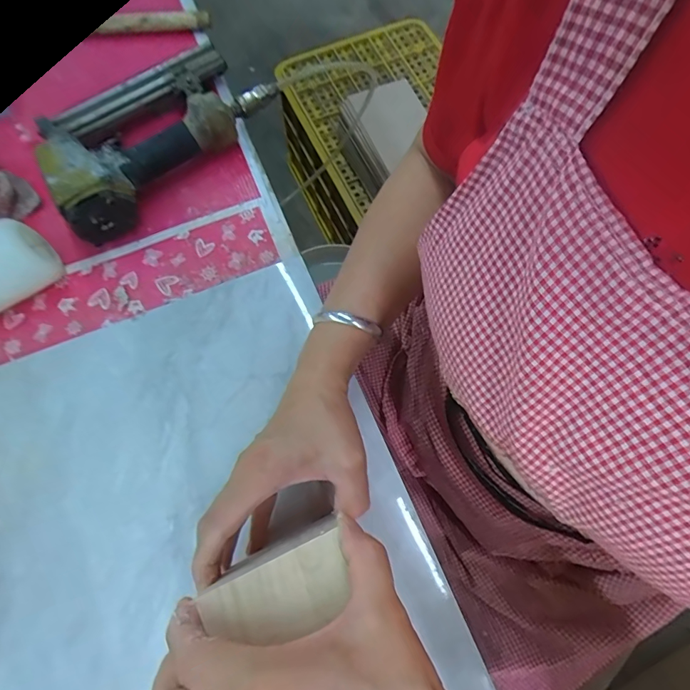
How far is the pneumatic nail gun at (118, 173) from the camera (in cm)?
45.5
